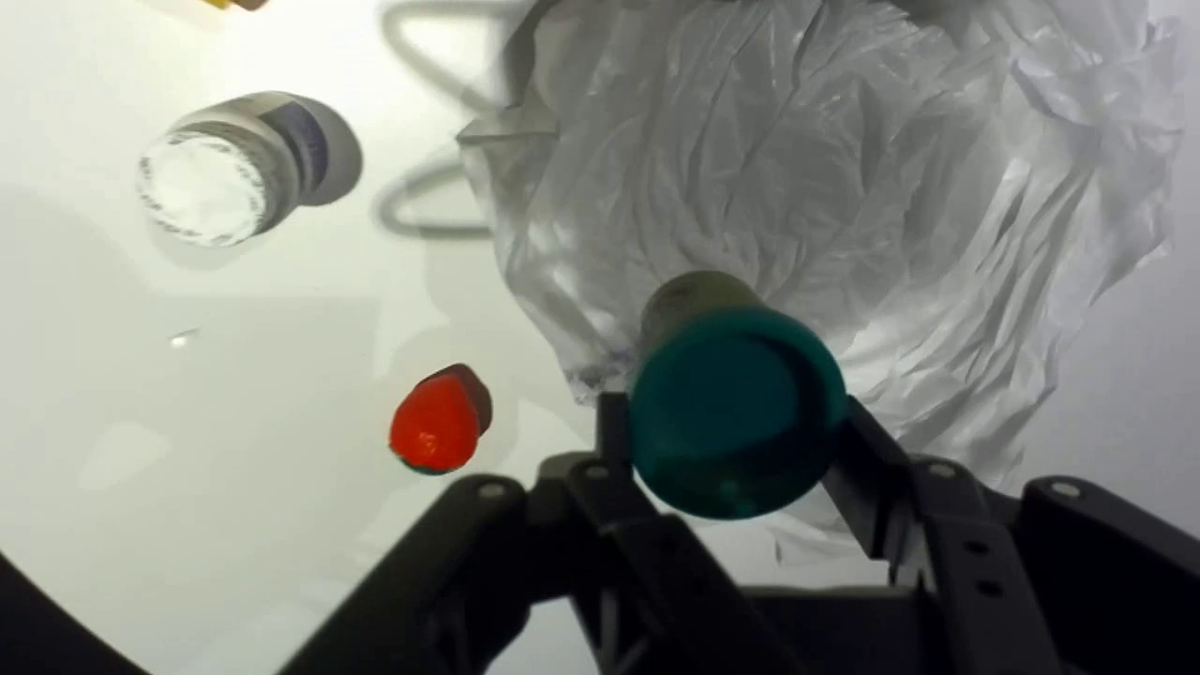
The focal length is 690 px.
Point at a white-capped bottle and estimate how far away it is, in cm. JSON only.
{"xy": [221, 178], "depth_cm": 22.6}
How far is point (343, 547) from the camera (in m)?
0.41
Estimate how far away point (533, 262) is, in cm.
28.9
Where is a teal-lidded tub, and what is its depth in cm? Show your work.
Pixel: (737, 389)
Edges: (632, 380), (845, 419)
Apparent size = √((845 − 632)² + (419 − 380)²) = 217 px
Real size ≈ 4.8 cm
Depth = focal length × real size ÷ apparent size = 690 × 4.8 ÷ 217 = 15.3 cm
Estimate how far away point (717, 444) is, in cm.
16.1
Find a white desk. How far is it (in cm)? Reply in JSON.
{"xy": [235, 384], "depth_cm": 35.1}
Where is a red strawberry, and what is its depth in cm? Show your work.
Pixel: (436, 427)
Edges: (402, 462), (482, 383)
Apparent size = √((482 − 402)² + (462 − 383)²) = 112 px
Real size ≈ 5.8 cm
Depth = focal length × real size ÷ apparent size = 690 × 5.8 ÷ 112 = 35.7 cm
